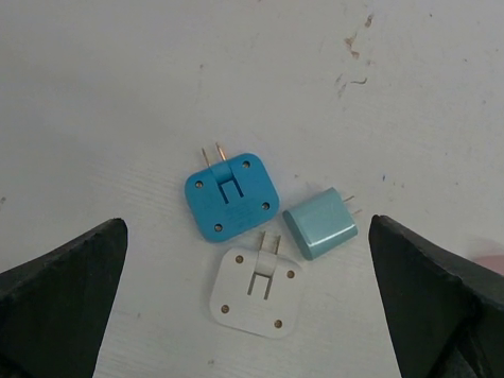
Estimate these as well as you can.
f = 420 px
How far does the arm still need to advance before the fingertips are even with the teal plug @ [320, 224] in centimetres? about 8.5cm
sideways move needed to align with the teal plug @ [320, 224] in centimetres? right 4.5cm
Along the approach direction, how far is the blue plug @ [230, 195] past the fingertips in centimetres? about 10.4cm
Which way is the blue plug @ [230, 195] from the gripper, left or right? left
